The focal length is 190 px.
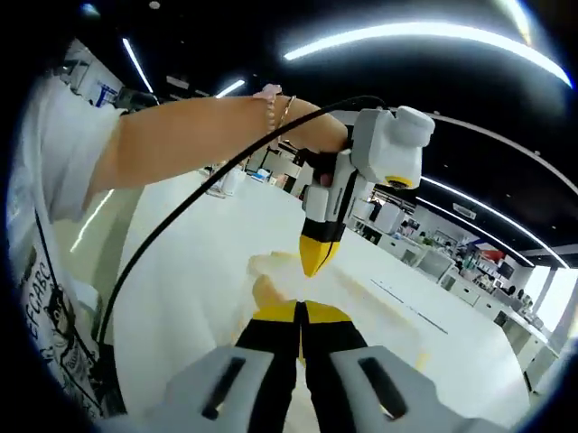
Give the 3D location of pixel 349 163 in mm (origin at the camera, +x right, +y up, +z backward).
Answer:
(41, 46, -152)

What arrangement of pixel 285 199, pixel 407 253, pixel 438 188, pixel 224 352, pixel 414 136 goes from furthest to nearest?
pixel 438 188
pixel 407 253
pixel 285 199
pixel 414 136
pixel 224 352

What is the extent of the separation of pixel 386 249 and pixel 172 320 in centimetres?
250.2

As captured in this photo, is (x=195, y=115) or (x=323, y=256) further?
(x=323, y=256)

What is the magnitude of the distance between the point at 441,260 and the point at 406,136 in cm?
218.9

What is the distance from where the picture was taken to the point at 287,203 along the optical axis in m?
1.188

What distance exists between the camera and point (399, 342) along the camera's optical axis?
252mm

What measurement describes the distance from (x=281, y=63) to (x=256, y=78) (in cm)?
100.4

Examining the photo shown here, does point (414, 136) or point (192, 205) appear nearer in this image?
point (414, 136)

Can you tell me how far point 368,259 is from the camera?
0.720m

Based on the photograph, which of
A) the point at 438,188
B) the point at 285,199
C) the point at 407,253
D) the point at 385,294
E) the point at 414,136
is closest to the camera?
the point at 414,136

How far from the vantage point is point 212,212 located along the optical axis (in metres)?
0.483

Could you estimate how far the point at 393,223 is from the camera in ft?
7.702

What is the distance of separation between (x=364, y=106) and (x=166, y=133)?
3.434 meters

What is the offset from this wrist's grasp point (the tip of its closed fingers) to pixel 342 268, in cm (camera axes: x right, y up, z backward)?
(10.4, -8.1, -37.9)

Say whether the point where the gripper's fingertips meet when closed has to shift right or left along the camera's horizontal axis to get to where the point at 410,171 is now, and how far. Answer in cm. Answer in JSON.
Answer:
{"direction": "right", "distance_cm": 7.5}

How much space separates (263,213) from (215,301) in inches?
20.35

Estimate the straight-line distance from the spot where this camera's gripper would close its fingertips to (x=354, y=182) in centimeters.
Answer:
11.1

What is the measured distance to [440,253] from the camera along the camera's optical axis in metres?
1.666

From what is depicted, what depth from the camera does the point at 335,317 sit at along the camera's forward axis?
8.8 cm

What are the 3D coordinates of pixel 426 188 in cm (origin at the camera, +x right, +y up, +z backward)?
(331.9, 81.2, -420.8)

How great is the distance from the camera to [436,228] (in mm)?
4327

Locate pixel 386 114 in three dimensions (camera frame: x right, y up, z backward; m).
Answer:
(0.068, 0.083, -0.124)

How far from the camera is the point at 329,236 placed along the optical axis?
0.178 meters

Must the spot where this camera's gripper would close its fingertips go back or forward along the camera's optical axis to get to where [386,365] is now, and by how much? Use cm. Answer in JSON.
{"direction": "back", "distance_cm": 8.1}

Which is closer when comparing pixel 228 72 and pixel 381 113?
pixel 381 113

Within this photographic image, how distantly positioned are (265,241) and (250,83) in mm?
4462
